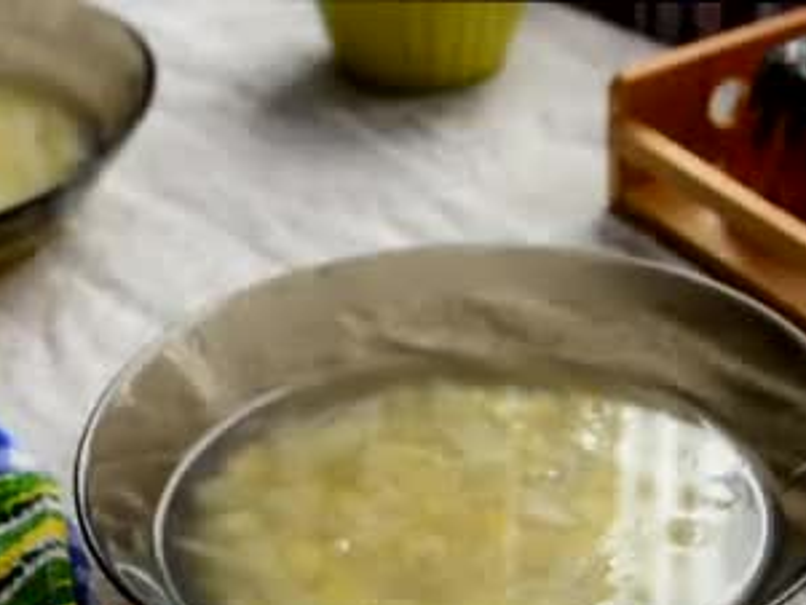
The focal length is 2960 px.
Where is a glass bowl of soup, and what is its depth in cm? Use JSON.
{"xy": [472, 477], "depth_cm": 80.3}
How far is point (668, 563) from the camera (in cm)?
76.4
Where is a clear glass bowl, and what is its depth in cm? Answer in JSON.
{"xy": [494, 338], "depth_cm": 86.1}
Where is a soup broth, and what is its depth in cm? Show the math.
Location: (464, 528)
Edge pixels: (159, 534), (769, 523)
Apparent size = sqrt((769 - 159)^2 + (534 - 523)^2) = 610 px
Physical size: about 16.2 cm
Depth = focal length * physical size / apparent size = 2960 * 16.2 / 610 = 78.6 cm
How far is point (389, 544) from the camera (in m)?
0.783
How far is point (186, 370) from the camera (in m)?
0.849
